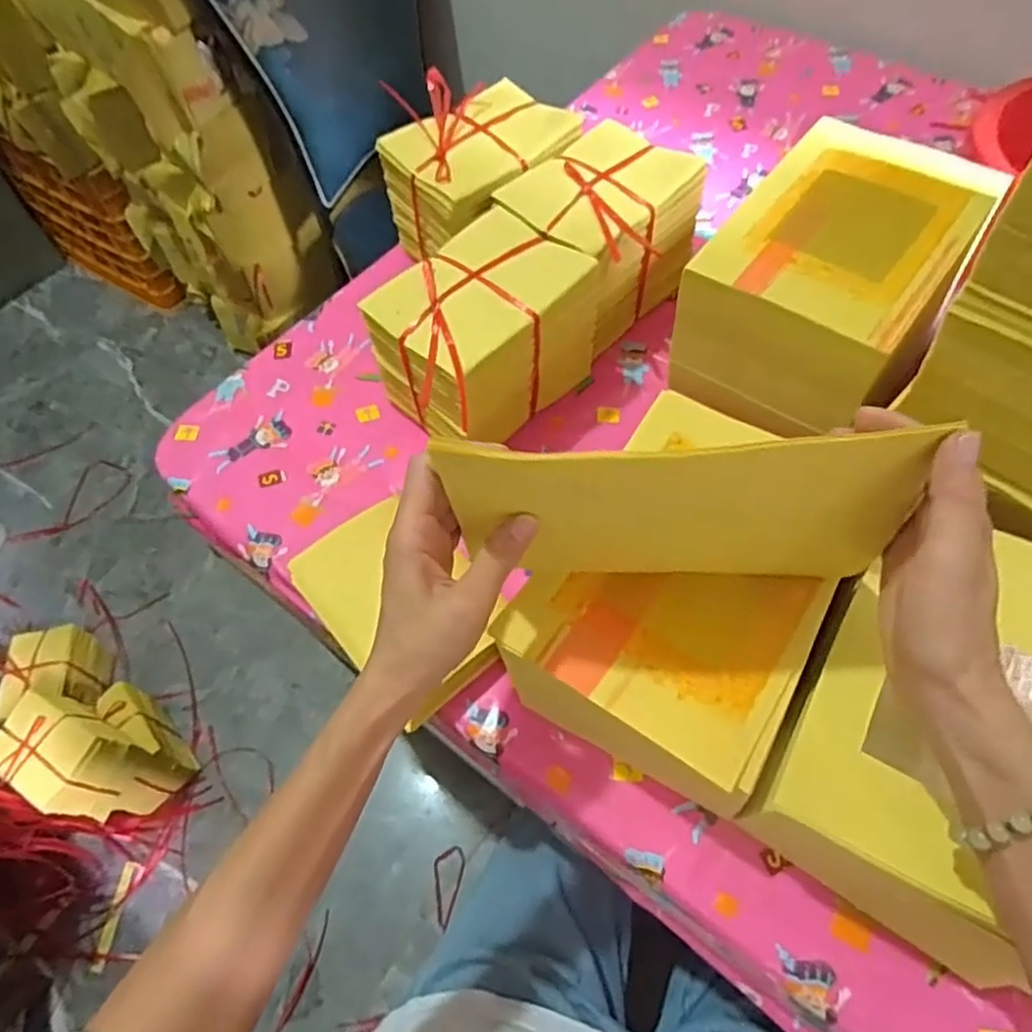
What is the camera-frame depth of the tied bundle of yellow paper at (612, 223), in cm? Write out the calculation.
Edge pixels: (614, 122), (595, 354)
Real span across the view: about 22.4 cm
Span in pixels = sqrt((614 - 595)^2 + (354 - 122)^2) = 233 px
Focal length: about 690 px
Distance from the camera = focal length * real span / span in pixels = 690 * 22.4 / 233 = 66.3 cm
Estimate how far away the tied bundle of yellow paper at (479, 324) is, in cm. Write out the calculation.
Edge pixels: (391, 402), (592, 257)
Real span across the view: about 21.6 cm
Span in pixels = sqrt((592 - 391)^2 + (402 - 257)^2) = 248 px
Distance from the camera = focal length * real span / span in pixels = 690 * 21.6 / 248 = 60.1 cm
